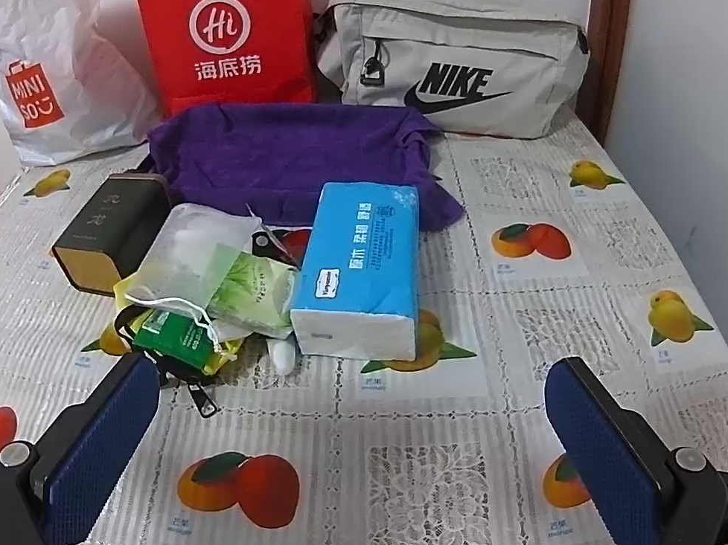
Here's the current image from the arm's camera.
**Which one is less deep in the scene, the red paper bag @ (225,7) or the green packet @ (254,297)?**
I'd say the green packet.

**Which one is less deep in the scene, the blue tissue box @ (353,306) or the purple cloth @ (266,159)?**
I'd say the blue tissue box.

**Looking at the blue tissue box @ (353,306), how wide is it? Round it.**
Approximately 9 cm.

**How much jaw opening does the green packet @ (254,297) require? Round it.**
Around 5 cm across.

